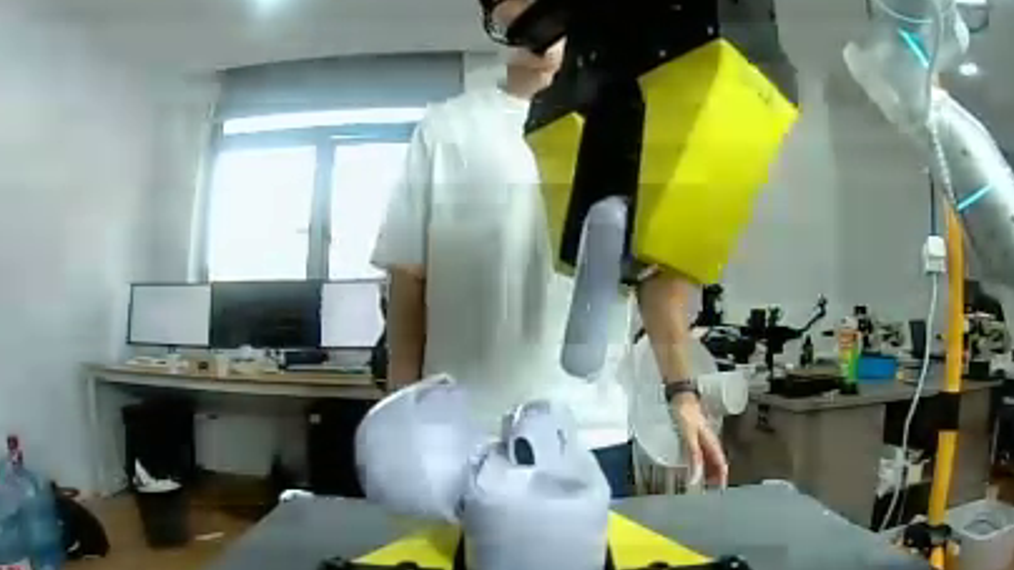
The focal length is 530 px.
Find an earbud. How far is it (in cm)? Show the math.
Pixel: (596, 292)
Endpoints: (581, 378), (611, 198)
Size in pixels = sqrt((611 - 581)^2 + (378 - 198)^2) = 182 px
Actual size: about 3.4 cm
Depth = focal length * actual size / size in pixels = 530 * 3.4 / 182 = 9.9 cm
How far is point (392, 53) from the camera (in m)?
2.803
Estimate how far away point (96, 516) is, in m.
1.780
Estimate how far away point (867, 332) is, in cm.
234.1
